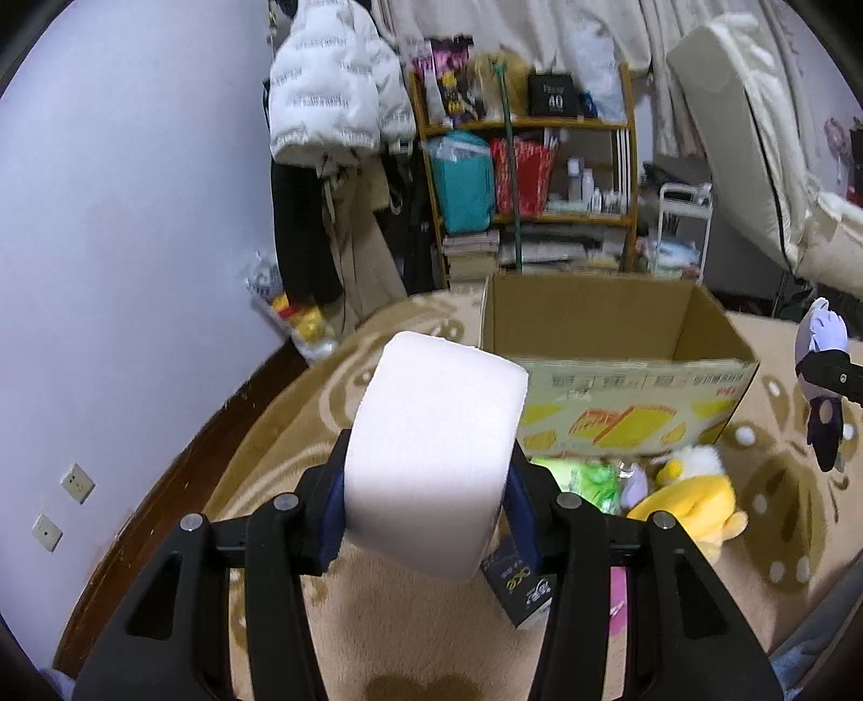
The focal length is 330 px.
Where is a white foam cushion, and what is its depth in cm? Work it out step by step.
Position in the image: (437, 447)
Endpoints: (349, 438), (507, 475)
Span in pixels = sqrt((507 - 349)^2 + (475 - 438)^2) = 162 px
Actual span: about 4.6 cm
Distance = focal length * actual span / span in pixels = 330 * 4.6 / 162 = 9.4 cm
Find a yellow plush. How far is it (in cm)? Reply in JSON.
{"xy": [690, 501], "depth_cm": 15.0}
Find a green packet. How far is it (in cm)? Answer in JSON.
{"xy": [583, 476], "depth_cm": 22.1}
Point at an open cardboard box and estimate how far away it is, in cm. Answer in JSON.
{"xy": [609, 335], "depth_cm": 33.8}
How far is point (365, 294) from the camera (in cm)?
115.6
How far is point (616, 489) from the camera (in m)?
0.212
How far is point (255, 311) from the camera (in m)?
1.087
